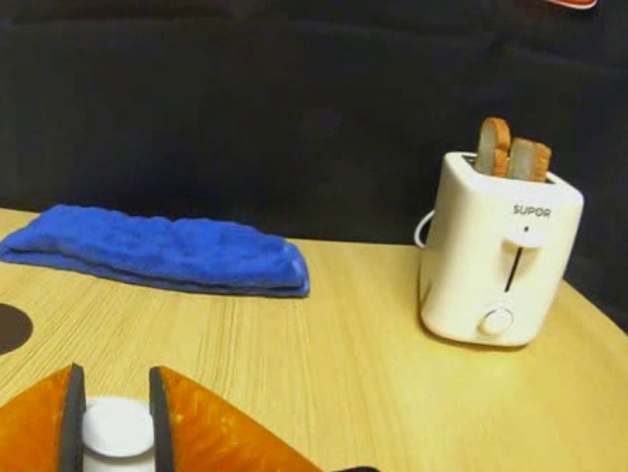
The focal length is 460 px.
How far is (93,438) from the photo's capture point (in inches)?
4.25

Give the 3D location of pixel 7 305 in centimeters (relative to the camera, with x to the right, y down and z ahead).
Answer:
(-29.6, 9.1, 37.4)

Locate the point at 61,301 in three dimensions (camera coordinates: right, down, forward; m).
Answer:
(-0.255, 0.085, 0.414)

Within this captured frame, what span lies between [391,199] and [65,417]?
561 mm

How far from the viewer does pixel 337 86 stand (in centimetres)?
54.8

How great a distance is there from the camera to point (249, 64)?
1.755ft

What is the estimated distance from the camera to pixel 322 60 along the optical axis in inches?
20.90

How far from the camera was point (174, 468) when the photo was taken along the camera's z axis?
9.8 centimetres

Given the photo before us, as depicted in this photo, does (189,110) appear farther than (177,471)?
Yes

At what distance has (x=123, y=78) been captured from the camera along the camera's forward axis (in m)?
0.539

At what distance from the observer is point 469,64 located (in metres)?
0.522

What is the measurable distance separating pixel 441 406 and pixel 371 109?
396 millimetres

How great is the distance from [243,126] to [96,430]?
519mm

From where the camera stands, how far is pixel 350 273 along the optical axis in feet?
1.967

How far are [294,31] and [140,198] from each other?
13.73 inches

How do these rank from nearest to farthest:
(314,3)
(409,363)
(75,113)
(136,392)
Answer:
(136,392) → (409,363) → (314,3) → (75,113)

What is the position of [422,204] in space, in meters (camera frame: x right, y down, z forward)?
(0.159, -0.044, 0.638)

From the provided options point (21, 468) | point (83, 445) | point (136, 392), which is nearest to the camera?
point (21, 468)

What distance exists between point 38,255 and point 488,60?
639 millimetres

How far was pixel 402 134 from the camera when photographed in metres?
0.577

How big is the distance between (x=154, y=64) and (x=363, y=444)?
0.548 metres

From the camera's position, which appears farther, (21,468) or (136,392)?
(136,392)

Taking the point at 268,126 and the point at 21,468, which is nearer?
the point at 21,468
